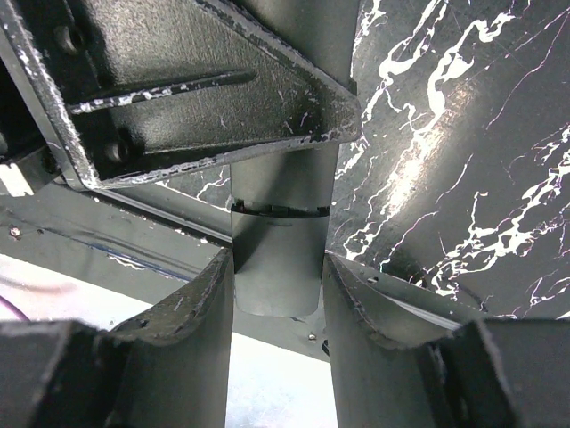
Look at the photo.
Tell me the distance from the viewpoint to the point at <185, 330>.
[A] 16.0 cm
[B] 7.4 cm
B
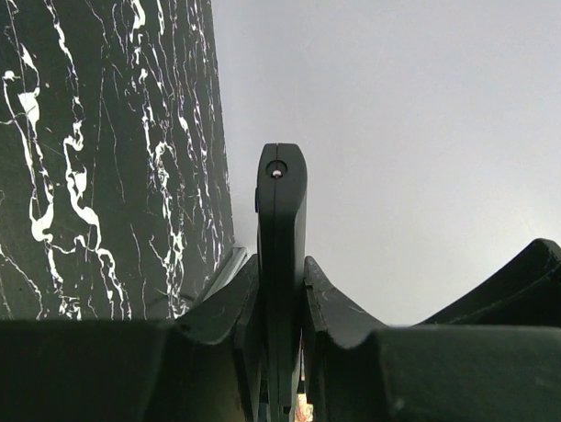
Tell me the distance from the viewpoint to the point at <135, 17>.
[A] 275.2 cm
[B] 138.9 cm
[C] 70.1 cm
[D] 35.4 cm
D
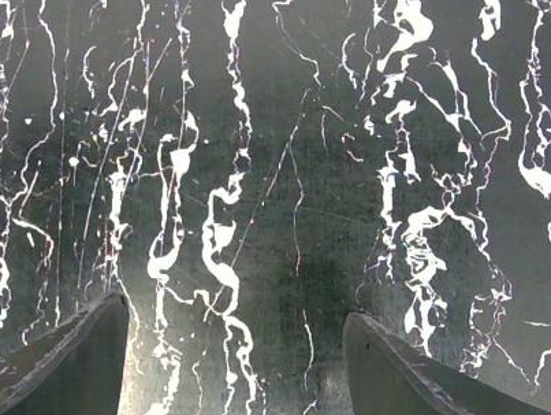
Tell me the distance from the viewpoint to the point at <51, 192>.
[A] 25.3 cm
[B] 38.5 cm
B
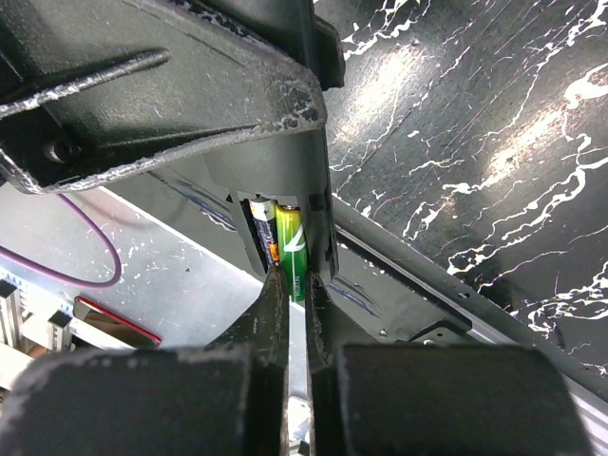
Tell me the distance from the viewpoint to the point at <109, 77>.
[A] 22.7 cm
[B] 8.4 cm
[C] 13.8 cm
B
